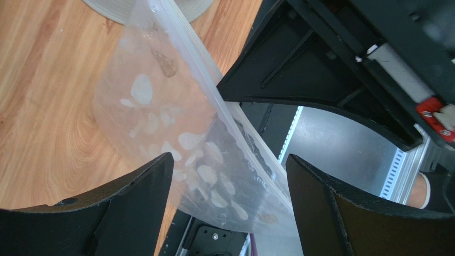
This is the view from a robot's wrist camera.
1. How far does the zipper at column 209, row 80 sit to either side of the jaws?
Left 0.6 inches
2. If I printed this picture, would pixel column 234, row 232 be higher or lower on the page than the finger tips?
Lower
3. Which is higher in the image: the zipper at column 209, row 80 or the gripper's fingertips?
The zipper at column 209, row 80
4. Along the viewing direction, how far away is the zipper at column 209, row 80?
6.6 inches
